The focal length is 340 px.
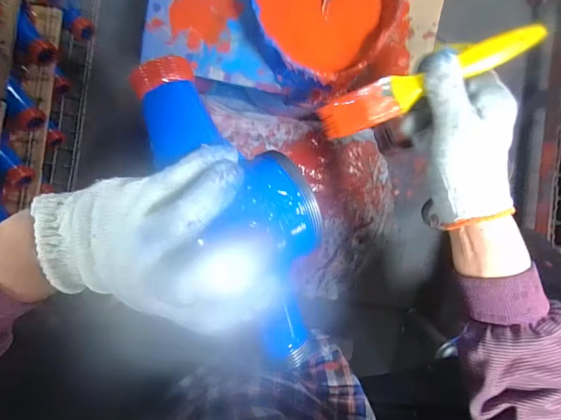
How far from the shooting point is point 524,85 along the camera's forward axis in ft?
2.382

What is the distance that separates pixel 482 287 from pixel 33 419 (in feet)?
1.384

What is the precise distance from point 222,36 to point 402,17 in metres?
0.240

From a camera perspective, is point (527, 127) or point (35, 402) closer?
point (35, 402)

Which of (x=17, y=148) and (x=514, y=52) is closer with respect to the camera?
(x=514, y=52)

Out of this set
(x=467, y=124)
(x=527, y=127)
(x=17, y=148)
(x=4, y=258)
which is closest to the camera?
(x=4, y=258)

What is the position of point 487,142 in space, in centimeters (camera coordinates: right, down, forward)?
(15.8, -5.2, 25.2)

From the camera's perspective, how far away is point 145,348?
1.316 feet

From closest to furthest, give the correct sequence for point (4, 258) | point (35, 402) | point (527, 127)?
1. point (4, 258)
2. point (35, 402)
3. point (527, 127)

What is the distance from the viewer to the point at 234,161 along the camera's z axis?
0.683ft

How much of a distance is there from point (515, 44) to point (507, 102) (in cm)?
4.9

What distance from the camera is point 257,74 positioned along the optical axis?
1.504 feet

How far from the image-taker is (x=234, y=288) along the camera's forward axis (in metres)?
0.200

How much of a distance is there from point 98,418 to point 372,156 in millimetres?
583

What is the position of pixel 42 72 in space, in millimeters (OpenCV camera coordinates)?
(-382, -222, 568)

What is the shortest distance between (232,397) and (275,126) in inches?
19.14

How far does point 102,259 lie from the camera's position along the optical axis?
0.202 m

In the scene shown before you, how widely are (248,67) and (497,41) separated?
0.297 m

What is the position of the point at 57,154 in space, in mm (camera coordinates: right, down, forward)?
(-424, -106, 672)

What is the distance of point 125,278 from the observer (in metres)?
0.197

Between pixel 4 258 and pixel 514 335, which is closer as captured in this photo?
pixel 4 258

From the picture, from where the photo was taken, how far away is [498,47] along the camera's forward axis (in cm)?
25.8

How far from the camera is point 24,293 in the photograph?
0.738 ft
